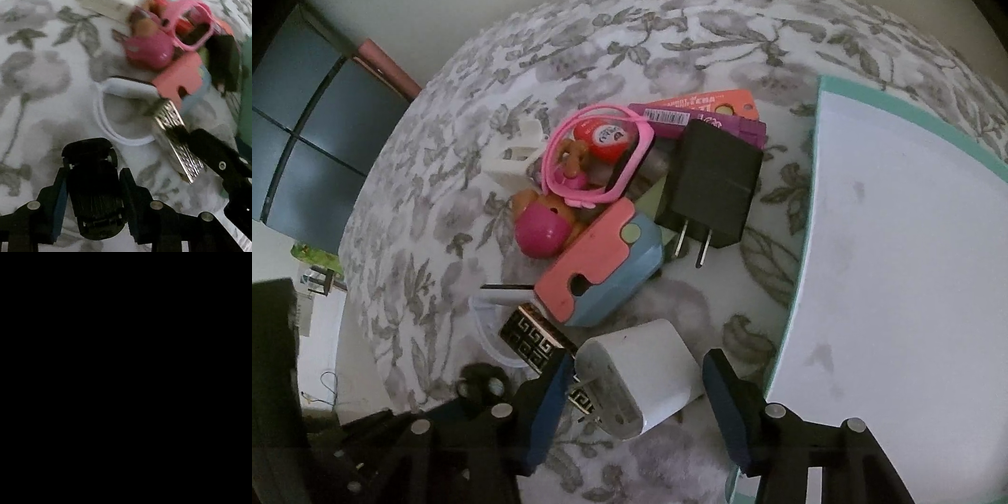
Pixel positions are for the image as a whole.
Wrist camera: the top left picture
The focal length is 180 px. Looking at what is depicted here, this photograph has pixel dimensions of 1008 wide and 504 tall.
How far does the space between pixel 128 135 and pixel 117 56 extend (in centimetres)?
7.2

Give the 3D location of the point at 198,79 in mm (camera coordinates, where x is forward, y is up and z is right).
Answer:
(152, 43, 70)

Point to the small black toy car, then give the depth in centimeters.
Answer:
(94,185), 10.0 centimeters

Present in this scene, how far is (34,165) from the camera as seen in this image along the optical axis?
0.121m

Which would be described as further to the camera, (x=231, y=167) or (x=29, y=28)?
(x=29, y=28)

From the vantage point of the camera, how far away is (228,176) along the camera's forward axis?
92mm

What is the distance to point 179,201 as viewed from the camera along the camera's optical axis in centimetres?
15.4

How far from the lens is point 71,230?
0.403 feet

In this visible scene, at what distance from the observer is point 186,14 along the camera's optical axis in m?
0.162

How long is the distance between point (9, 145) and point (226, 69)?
211 millimetres

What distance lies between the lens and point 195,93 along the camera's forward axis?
0.151 meters

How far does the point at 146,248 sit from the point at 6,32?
253 mm

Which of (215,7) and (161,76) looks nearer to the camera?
(161,76)

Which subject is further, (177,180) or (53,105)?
(177,180)

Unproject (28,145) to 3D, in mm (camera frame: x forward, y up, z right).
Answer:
(121, -15, -76)

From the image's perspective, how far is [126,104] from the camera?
14.8cm

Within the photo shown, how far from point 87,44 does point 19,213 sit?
0.143 m

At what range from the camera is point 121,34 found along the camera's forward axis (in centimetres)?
15.5
